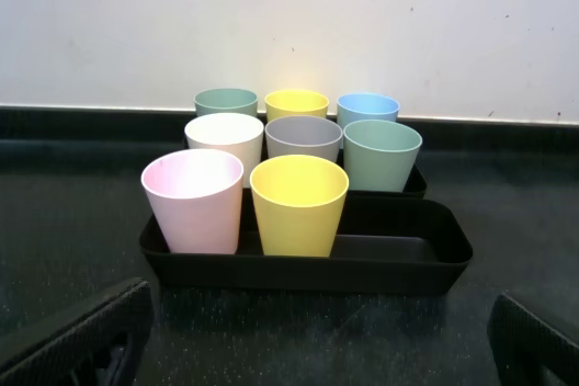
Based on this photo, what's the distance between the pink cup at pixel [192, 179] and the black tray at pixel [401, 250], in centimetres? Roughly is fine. ~20 cm
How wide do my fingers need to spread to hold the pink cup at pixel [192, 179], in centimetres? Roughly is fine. ~7 cm
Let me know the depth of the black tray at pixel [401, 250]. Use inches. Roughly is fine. ~13 in
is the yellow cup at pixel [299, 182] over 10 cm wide No
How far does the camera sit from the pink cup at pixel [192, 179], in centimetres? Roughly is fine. ~30 cm
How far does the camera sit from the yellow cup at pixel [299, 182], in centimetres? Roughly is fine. ~30 cm
